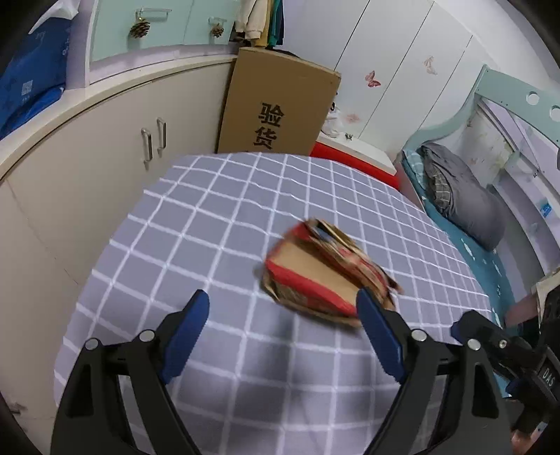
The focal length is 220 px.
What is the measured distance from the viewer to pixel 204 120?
74.4 cm

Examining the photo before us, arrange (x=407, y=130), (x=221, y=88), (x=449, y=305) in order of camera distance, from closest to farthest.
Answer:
(x=449, y=305) → (x=221, y=88) → (x=407, y=130)

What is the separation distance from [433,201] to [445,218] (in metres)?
0.137

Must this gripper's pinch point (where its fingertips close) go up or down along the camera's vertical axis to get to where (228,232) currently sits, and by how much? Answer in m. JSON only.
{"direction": "up", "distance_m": 0.036}

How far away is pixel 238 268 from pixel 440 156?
5.601 feet

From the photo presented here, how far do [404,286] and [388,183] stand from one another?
54.39 inches

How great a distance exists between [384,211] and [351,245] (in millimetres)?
180

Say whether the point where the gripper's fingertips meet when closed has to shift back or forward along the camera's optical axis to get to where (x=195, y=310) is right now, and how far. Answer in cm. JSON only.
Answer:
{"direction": "back", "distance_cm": 3.9}

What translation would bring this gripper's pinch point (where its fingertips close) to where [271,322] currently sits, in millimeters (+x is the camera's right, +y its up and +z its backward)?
(-8, -34, -27)

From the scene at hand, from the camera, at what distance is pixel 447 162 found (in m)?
1.159

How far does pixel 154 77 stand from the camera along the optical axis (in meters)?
0.331

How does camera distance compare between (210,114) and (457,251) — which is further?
(210,114)

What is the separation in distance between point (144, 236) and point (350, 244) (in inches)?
7.09

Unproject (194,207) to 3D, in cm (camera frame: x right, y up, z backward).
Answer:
(-8.9, 2.7, -20.5)

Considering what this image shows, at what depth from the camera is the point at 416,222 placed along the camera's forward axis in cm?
32.9

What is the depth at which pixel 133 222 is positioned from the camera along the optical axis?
0.170 m

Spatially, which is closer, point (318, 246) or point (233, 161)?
point (318, 246)

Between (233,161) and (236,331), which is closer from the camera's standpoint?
(236,331)

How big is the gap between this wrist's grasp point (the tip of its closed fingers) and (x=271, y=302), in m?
0.044

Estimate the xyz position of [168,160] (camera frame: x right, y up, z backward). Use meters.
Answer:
(-0.367, 0.237, -0.596)

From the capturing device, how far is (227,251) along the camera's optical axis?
0.186 m

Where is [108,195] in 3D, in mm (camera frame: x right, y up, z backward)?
(-389, 87, -359)

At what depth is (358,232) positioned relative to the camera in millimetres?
257

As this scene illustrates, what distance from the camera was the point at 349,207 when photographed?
284mm

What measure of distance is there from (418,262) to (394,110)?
156.2 cm

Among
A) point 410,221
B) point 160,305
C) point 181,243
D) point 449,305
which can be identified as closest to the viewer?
point 160,305

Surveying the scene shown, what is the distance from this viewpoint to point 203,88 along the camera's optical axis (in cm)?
59.2
